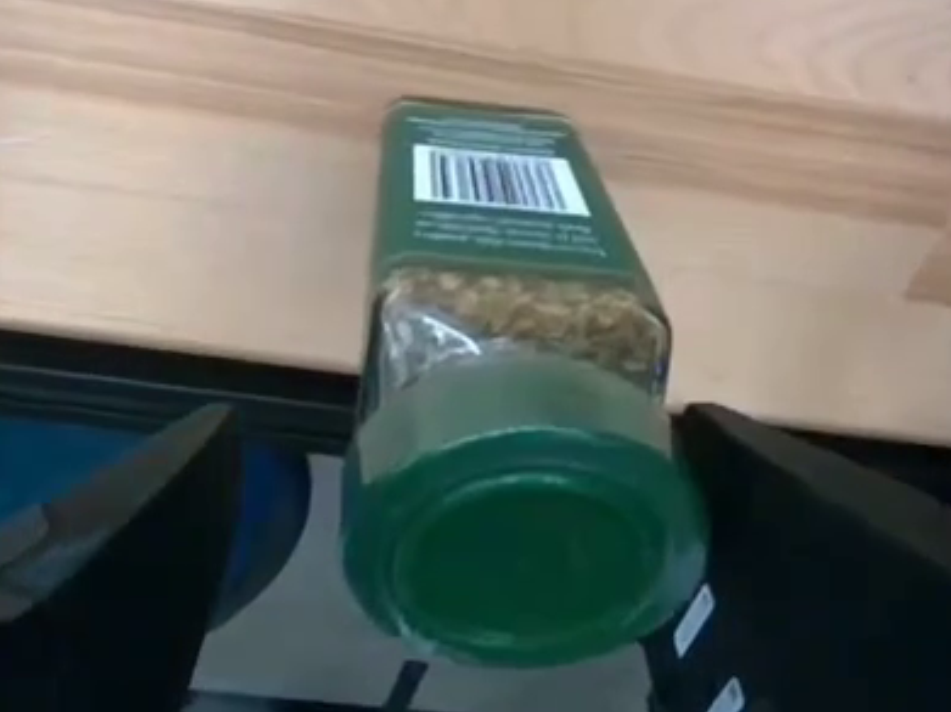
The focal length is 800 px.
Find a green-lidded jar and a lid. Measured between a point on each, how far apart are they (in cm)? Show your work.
Green-lidded jar: at (511, 348), depth ~ 10.6 cm
Lid: at (524, 543), depth ~ 9.3 cm
Gap in the image plane ~ 2.2 cm
Depth gap = 10.6 - 9.3 = 1.3 cm
Total distance = sqrt(gap in the image plane**2 + depth gap**2) = sqrt(2.2**2 + 1.3**2) = 2.6 cm
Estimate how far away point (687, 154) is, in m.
0.189
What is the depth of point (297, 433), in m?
0.237
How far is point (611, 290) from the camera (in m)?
0.114
